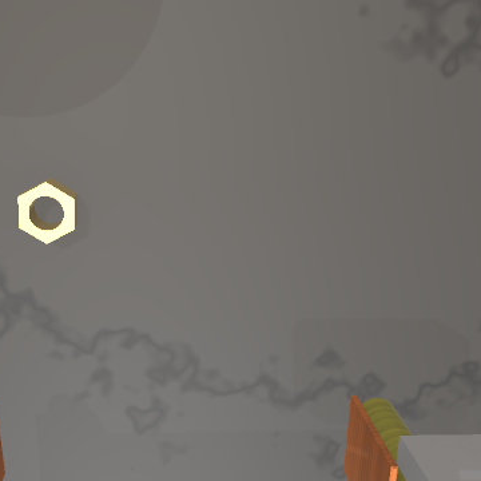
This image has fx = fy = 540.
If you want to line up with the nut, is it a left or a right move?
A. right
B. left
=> B
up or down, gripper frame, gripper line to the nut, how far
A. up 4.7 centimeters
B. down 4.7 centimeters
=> A
